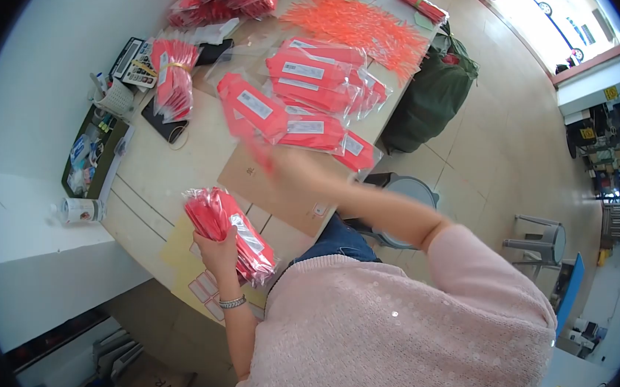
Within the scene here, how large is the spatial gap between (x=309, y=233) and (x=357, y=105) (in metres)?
0.321

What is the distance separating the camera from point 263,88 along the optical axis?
19.85 inches

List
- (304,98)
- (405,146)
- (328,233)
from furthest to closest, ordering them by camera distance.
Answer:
(405,146) > (328,233) > (304,98)

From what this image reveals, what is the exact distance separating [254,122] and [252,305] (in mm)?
440

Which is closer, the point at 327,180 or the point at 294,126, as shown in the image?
the point at 327,180

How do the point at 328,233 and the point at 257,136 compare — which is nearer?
the point at 257,136

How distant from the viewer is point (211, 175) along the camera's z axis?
497 mm

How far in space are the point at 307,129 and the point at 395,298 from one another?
0.399 m

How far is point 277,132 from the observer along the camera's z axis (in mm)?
497

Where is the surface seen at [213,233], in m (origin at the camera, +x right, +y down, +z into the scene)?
(-0.185, 0.075, 0.402)

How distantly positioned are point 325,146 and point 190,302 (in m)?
0.511

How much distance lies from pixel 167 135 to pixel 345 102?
1.485 ft

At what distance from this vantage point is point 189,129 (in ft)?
1.640

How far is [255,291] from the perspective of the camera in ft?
1.637

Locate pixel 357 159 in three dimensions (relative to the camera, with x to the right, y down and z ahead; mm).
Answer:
(110, -78, 512)

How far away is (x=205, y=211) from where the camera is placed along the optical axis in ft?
1.367

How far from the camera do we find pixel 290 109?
1.655 feet

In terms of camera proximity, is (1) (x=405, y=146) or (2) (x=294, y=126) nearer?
(2) (x=294, y=126)

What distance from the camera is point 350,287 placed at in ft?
0.789

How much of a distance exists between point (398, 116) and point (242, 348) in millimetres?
1117

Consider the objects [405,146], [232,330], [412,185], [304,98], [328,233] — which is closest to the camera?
[232,330]

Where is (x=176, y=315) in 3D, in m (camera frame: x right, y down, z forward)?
(-0.946, 0.846, 1.217)

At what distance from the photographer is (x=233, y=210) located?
0.462 metres
